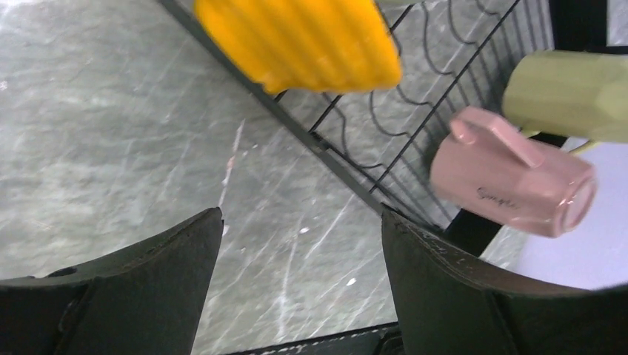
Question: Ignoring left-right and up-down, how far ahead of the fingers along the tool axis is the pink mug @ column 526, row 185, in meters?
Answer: 0.077 m

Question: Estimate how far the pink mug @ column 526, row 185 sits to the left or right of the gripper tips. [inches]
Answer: right by 6.9 in

